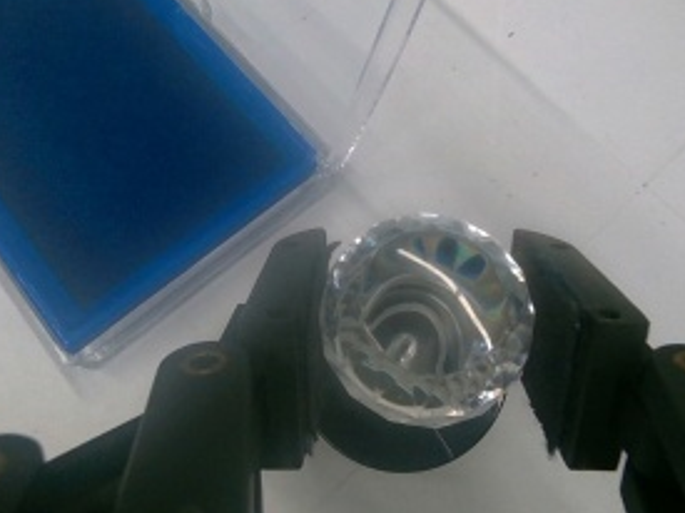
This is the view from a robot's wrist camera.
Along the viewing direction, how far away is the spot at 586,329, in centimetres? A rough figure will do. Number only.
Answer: 7
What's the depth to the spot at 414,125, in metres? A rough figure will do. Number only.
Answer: 0.17
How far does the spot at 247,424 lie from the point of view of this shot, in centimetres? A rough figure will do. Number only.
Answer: 6
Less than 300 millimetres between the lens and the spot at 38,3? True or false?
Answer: True
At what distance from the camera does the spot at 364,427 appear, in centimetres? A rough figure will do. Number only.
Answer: 10
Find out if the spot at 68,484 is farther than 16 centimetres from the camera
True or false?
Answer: False
